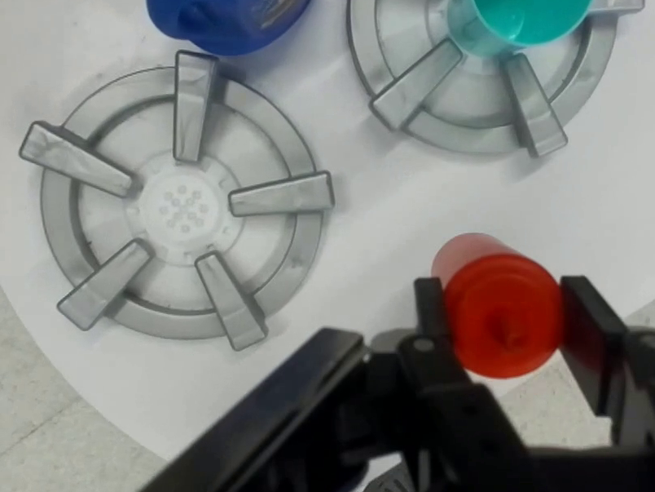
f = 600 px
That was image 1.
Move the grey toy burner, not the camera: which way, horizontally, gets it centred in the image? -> right
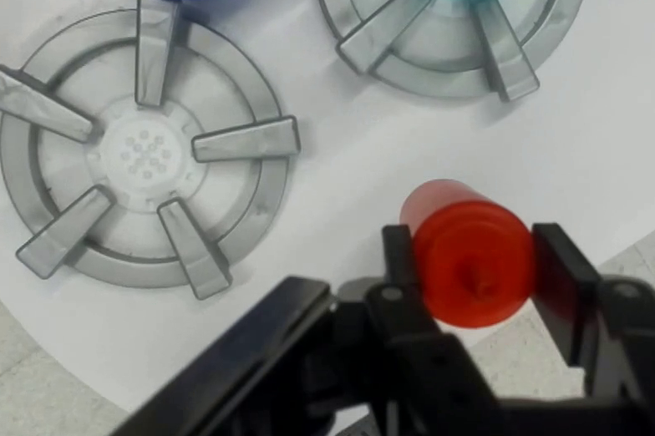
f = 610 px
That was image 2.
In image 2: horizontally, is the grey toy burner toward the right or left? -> left
